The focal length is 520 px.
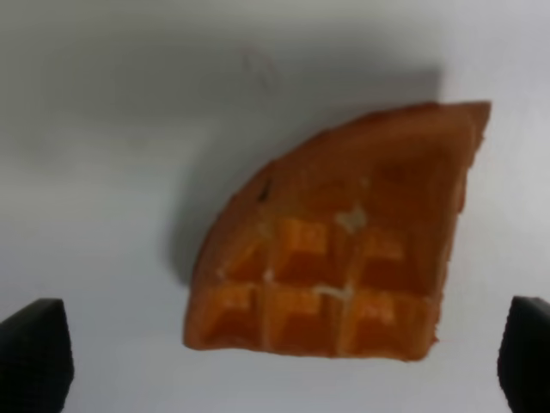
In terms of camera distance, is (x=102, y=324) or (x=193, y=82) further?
(x=102, y=324)

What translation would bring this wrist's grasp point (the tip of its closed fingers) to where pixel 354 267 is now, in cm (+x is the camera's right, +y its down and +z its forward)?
(1.9, -1.4, 3.0)

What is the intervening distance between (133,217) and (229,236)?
0.169 feet

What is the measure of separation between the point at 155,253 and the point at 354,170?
86mm

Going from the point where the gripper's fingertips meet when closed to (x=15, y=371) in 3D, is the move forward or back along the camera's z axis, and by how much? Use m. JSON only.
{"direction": "back", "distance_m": 0.024}

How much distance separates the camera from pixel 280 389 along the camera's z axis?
0.206 m

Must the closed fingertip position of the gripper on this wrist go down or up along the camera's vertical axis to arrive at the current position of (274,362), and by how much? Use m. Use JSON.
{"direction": "down", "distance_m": 0.029}

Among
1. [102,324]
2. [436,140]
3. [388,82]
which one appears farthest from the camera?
[102,324]

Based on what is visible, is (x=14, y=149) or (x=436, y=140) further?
(x=14, y=149)

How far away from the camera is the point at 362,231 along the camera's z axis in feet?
0.477

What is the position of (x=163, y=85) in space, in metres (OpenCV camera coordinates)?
(-0.035, -0.040, 0.168)

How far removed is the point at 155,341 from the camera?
0.667 ft

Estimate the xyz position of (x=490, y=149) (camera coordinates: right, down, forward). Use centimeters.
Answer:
(6.9, -1.9, 16.5)

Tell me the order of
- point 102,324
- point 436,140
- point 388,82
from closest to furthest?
point 436,140 → point 388,82 → point 102,324

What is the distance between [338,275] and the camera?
0.151 meters

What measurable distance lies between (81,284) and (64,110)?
0.065 metres

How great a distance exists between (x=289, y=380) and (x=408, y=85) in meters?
0.119

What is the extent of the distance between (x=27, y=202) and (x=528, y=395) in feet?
0.547

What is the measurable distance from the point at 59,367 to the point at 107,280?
0.083 m

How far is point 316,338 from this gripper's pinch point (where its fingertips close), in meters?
0.041

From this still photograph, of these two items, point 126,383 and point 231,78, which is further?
point 126,383

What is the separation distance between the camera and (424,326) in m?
0.155

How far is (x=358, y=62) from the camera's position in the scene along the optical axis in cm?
15.9

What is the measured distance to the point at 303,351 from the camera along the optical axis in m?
0.159

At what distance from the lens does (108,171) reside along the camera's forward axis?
18.0cm

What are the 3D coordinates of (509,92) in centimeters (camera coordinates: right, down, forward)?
(7.2, -3.5, 15.8)

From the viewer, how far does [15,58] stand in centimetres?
16.9
